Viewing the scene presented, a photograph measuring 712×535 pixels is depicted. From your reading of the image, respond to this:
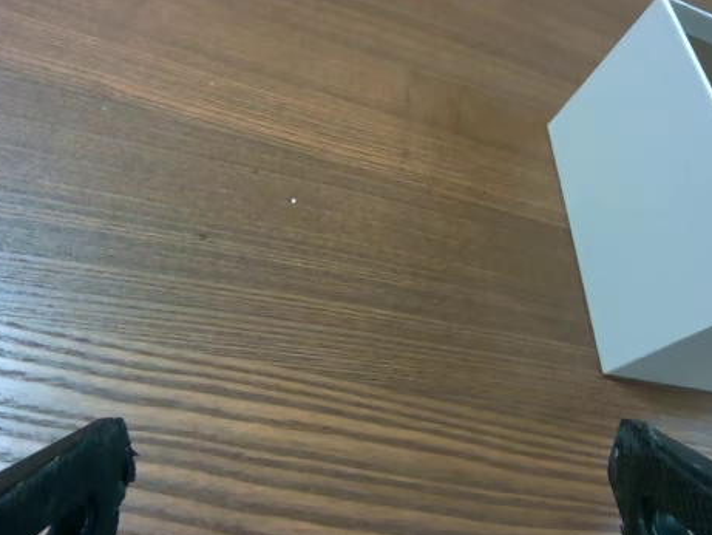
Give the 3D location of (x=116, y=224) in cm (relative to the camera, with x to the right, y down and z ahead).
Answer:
(-10.0, -1.8, 21.3)

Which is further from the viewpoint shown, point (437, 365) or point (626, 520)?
point (437, 365)

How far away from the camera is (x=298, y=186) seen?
253 millimetres

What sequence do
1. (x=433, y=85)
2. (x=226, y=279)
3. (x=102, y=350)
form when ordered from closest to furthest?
(x=102, y=350) < (x=226, y=279) < (x=433, y=85)

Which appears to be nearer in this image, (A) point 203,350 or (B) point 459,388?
(A) point 203,350

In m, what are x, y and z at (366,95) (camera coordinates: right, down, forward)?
(0.007, -0.105, 0.305)

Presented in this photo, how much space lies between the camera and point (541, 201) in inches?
12.03

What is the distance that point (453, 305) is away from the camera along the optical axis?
24.6cm

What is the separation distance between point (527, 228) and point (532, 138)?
0.268 feet

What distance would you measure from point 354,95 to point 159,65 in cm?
10.8

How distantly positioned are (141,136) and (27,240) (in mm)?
70

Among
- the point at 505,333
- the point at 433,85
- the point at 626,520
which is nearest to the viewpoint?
the point at 626,520

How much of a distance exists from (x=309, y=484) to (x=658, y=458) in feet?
0.445

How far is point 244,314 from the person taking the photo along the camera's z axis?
21.1 centimetres

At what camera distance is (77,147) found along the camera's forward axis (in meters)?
0.226

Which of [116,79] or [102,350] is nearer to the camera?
[102,350]

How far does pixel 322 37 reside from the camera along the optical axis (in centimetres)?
31.9

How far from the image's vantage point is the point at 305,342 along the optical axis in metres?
0.213

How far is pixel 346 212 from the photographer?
0.255 m

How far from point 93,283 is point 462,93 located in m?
0.255

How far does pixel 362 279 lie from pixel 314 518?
0.104m

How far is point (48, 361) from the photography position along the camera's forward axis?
180 mm

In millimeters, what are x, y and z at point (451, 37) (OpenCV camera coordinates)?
(71, -169, 366)
